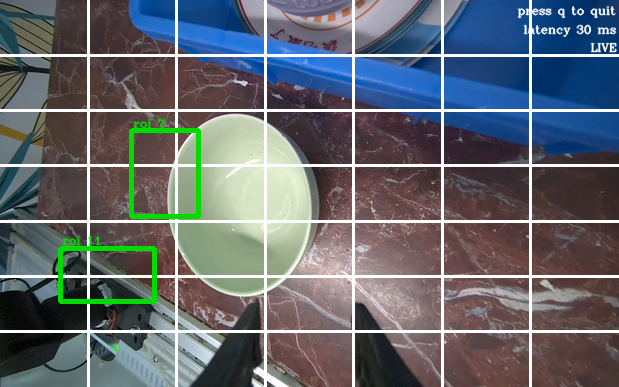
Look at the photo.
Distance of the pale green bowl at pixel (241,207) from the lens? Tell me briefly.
Around 27.0cm.
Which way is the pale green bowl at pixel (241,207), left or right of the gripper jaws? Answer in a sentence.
For the pale green bowl at pixel (241,207), it's left.
